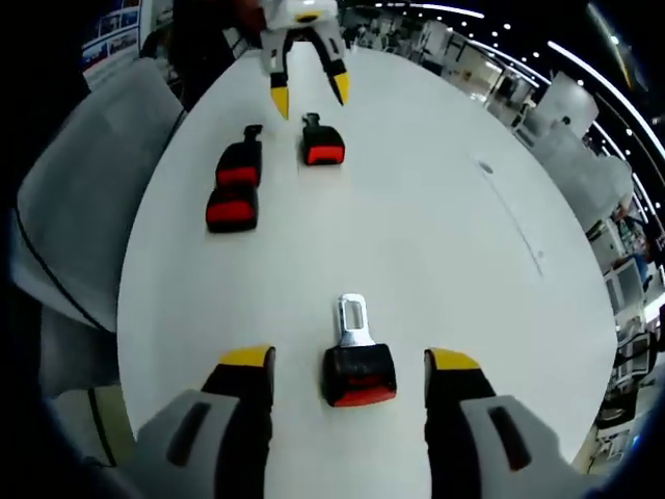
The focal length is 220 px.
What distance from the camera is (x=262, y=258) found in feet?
0.620

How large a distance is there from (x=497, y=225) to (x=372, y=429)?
12.67 inches

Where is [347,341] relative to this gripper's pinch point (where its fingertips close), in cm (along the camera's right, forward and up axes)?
(0.2, 3.5, -0.4)

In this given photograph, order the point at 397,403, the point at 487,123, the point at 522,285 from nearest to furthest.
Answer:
1. the point at 397,403
2. the point at 522,285
3. the point at 487,123

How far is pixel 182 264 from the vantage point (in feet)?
0.557

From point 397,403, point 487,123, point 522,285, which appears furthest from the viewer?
point 487,123

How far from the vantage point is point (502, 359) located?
0.580 ft

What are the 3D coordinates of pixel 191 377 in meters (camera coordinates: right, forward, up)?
(-0.119, 0.127, -0.099)

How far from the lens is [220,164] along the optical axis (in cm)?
19.0

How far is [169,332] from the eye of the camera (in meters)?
0.139

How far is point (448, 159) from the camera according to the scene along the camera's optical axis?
1.105ft

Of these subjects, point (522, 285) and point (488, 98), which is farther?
point (488, 98)

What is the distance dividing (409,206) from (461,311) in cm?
13.6

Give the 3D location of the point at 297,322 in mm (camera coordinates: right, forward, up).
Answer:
(-34, 168, -54)

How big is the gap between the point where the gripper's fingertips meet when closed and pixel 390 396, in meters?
0.052

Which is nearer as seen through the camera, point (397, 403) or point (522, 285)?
point (397, 403)

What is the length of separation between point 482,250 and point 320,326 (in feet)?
0.737

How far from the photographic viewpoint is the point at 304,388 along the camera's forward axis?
5.68 inches

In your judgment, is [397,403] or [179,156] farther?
[179,156]

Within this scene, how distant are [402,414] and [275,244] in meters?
0.188

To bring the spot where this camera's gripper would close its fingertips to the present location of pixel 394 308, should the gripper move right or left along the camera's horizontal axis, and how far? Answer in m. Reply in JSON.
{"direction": "right", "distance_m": 0.044}

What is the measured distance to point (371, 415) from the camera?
14.0 cm

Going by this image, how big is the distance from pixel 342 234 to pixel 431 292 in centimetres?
10.6

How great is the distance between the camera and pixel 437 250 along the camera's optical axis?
22.9 cm

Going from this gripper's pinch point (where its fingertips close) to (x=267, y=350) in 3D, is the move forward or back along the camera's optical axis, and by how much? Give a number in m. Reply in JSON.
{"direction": "back", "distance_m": 0.030}

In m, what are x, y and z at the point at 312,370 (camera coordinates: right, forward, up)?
(-0.021, 0.152, -0.089)

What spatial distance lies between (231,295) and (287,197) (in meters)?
0.119
